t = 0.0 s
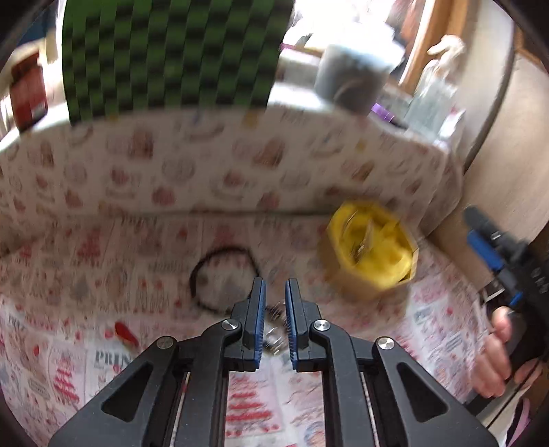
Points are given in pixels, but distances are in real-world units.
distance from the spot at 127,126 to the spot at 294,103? About 15.9 cm apart.
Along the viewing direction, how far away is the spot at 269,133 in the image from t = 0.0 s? About 18.7 cm.
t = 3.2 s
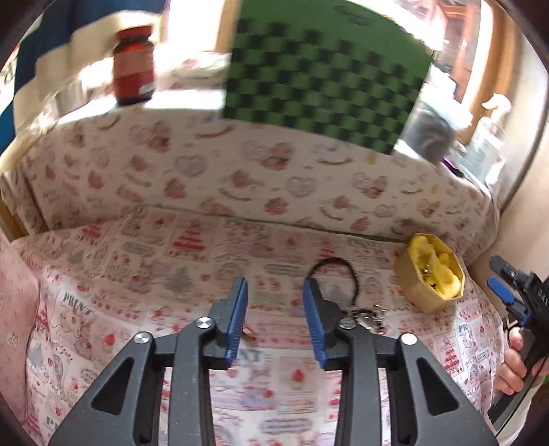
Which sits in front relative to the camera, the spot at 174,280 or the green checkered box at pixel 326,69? The green checkered box at pixel 326,69 is closer.
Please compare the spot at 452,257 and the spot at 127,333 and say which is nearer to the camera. Pretty sure it's the spot at 127,333.
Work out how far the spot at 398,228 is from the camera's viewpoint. It's 30.3 cm away.
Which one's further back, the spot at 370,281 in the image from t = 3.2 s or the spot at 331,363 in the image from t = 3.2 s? That's the spot at 370,281 in the image from t = 3.2 s.
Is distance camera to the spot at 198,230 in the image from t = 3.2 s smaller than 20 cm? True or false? false
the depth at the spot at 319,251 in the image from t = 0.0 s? Close to 24.5 cm.
